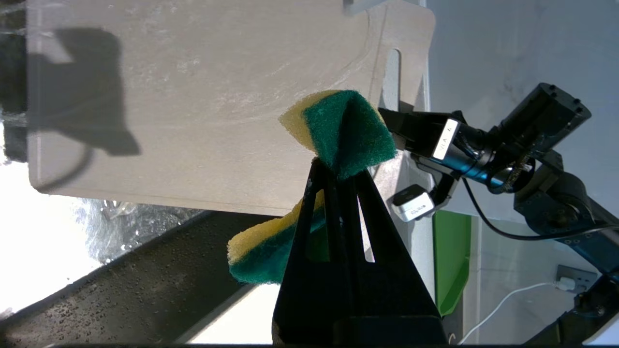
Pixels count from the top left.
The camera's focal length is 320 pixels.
From this vantage point, how far off is pixel column 509, row 51? Use cm. Just the number.
Answer: 58.8
distance from camera to pixel column 549, row 34? Use cm. Just the number.
Answer: 54.5
What is the depth value of pixel column 46, row 76? Use cm. Just the number.
Answer: 35.2
